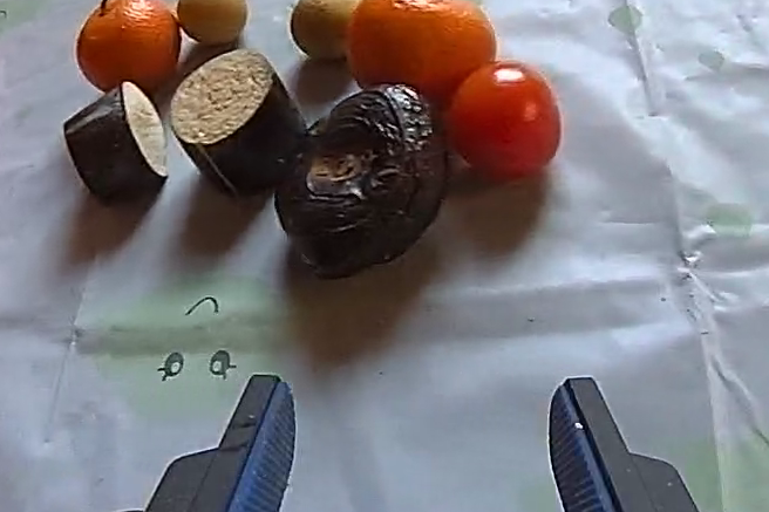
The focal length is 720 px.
<question>Which is the shorter object by length in real life, the tomato near x=503, y=118 or the dark wrinkled fruit near x=360, y=178?</question>
<answer>the tomato</answer>
<question>In this image, would the dark wrinkled fruit near x=360, y=178 be right or left of the tomato near x=503, y=118?</question>
<answer>left</answer>
